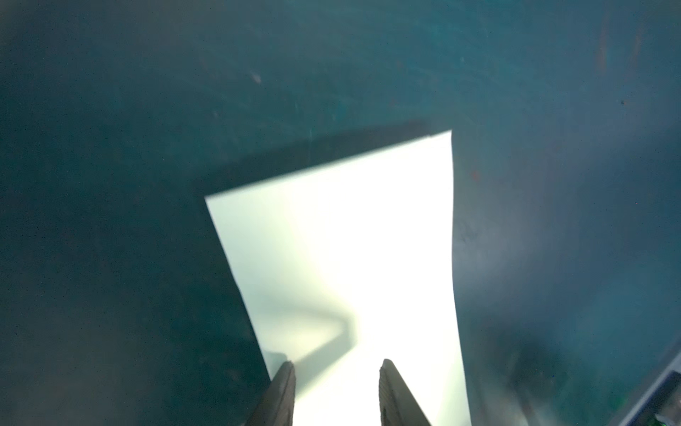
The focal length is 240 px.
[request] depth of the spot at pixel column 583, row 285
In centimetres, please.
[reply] Somewhere near 18.3 centimetres.
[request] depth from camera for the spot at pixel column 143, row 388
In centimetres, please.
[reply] About 7.8 centimetres.
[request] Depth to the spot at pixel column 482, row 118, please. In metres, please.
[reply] Estimated at 0.121 metres.
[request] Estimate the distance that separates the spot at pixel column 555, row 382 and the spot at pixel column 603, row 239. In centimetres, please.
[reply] About 11.1 centimetres apart.
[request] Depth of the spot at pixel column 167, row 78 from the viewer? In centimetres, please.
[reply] Somewhere near 7.1 centimetres.
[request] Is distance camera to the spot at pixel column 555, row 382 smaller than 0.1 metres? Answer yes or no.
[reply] no
